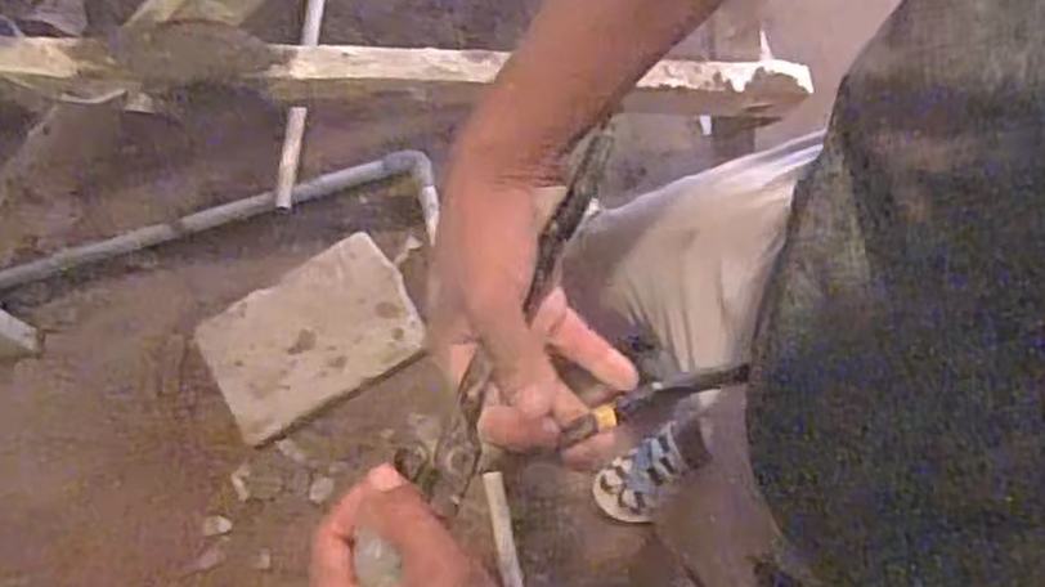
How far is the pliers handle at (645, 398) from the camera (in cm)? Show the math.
Opposite edges: (561, 433), (747, 364)
Actual span: about 10.3 cm
Span in pixels = sqrt((747 - 561)^2 + (433 - 364)^2) = 198 px
Focal length: about 930 px
Depth = focal length * actual span / span in pixels = 930 * 10.3 / 198 = 48.4 cm
